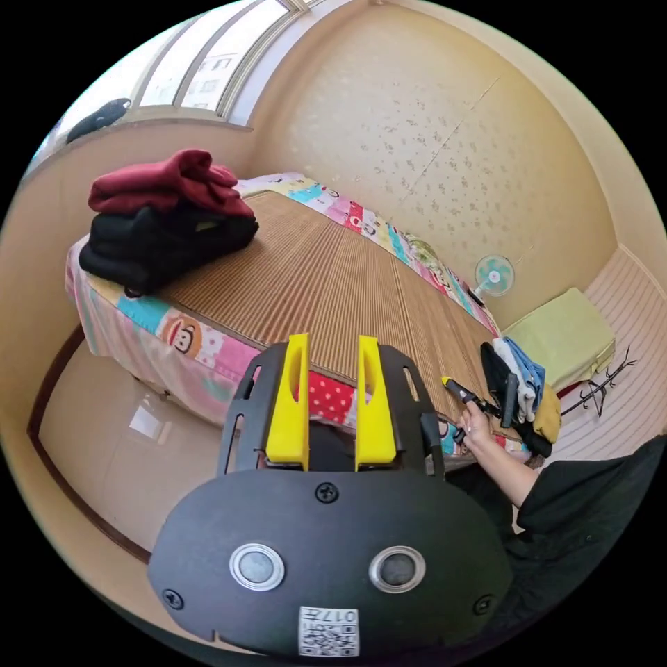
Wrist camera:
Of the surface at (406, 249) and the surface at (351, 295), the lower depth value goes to the surface at (351, 295).
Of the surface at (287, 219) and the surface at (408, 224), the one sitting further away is the surface at (408, 224).
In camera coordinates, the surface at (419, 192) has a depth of 1.216 m.
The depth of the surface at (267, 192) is 0.712 m.
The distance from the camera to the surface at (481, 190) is 1.039 m.
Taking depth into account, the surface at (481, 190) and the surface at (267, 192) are 1.627 m apart.
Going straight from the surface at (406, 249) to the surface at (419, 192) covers 0.594 m.
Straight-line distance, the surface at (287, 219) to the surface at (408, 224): 1.240 m.
